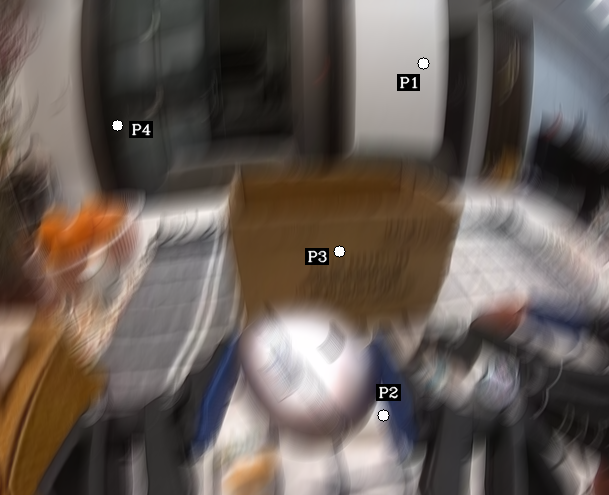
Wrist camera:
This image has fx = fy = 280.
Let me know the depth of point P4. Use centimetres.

130.4

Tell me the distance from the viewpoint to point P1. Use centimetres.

126.1

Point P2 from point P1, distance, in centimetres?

174.0

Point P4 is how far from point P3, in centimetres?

175.7

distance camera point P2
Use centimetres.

19.7

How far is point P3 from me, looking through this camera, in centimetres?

24.5

